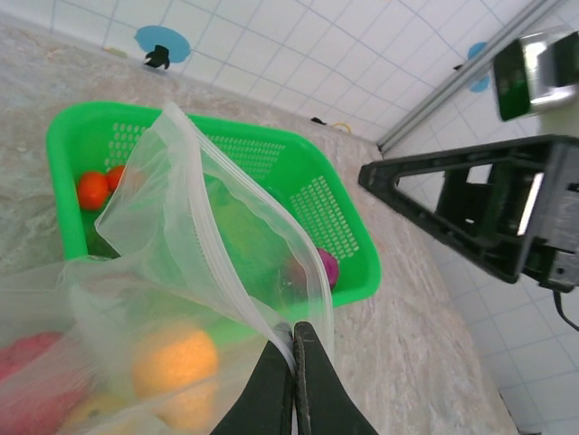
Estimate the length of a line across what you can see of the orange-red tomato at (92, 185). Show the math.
Actual size ≈ 4.1 cm
Opposite edges: (92, 171), (92, 210)
Apparent size = 210 - 171 = 39 px
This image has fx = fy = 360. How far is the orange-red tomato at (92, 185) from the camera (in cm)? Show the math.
Distance = focal length · actual size / apparent size = 360 · 4.1 / 39 = 37.8 cm
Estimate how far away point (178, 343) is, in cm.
20.8
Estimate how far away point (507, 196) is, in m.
0.162
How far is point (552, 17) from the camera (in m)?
0.717
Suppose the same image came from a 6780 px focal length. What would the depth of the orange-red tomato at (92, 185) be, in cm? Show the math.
Distance = focal length · actual size / apparent size = 6780 · 4.1 / 39 = 712.8 cm
